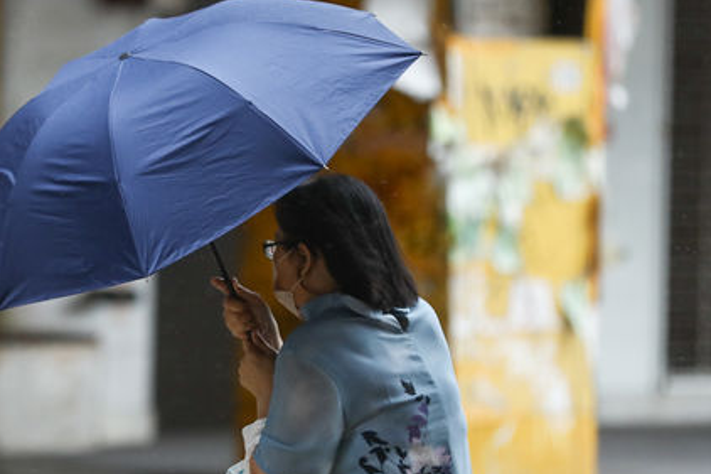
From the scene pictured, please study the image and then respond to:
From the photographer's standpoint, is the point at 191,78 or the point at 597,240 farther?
the point at 597,240

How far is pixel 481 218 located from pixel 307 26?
9579 millimetres

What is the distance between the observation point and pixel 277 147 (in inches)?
196

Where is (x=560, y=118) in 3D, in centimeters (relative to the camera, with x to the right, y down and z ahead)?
(101, -58, 1502)

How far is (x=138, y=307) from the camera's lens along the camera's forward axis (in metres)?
19.5

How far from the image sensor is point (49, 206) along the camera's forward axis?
17.0 feet

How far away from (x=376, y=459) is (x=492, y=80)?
10391 mm

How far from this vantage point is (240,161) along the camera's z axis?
4991 mm

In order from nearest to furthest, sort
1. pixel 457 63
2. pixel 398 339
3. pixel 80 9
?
pixel 398 339
pixel 457 63
pixel 80 9

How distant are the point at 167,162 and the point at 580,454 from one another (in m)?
10.6

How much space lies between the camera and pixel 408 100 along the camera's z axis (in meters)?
15.5

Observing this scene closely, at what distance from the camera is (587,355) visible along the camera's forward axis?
1534 centimetres

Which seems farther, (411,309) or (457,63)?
(457,63)

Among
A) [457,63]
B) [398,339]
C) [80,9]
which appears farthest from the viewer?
[80,9]

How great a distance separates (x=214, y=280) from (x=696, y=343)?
16.7 m

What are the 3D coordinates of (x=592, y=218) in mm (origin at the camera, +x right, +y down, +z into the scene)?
(1180, -92, 15222)

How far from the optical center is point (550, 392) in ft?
50.2

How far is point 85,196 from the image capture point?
5.08 meters

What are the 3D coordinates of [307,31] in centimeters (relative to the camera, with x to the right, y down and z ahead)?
(-9, -37, 545)

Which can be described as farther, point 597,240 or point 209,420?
point 209,420

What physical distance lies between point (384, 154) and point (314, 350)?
1113 centimetres

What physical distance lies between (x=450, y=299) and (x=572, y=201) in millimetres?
779

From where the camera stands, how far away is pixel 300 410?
4.59m
